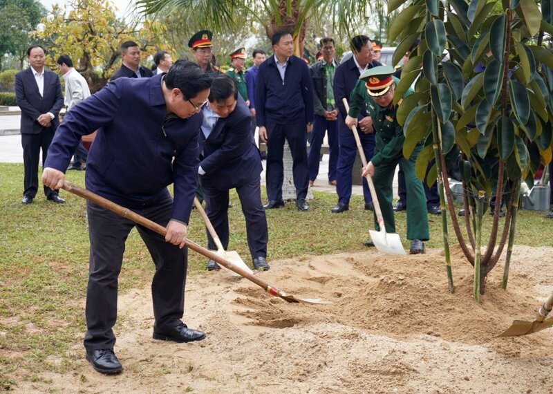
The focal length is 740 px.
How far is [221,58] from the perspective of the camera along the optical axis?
34062 millimetres

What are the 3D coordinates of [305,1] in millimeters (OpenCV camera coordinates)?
(379, -2521, 9516)

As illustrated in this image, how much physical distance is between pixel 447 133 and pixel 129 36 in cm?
1493

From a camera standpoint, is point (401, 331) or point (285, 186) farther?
point (285, 186)

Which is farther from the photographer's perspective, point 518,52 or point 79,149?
point 79,149

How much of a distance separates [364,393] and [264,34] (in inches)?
1576

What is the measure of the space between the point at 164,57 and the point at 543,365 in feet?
23.1

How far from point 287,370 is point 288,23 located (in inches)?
262

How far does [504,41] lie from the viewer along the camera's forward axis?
13.9 ft

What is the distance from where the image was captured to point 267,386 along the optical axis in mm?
4000

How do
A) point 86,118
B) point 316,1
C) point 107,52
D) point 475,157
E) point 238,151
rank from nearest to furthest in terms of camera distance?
point 86,118, point 475,157, point 238,151, point 316,1, point 107,52

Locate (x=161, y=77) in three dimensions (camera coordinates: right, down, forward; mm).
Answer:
(-672, -700, 4305)

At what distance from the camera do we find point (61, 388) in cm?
400

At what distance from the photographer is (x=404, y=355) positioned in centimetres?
416

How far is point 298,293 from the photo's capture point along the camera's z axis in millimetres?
5766

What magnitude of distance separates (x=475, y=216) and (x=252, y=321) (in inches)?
68.7

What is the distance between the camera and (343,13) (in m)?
9.18

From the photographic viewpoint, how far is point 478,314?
15.9ft

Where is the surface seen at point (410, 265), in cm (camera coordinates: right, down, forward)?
(116, 60, 638)

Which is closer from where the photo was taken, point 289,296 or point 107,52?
point 289,296

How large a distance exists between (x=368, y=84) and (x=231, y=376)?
3.33 meters

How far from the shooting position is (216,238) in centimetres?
615

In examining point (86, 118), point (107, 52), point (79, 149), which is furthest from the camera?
point (107, 52)
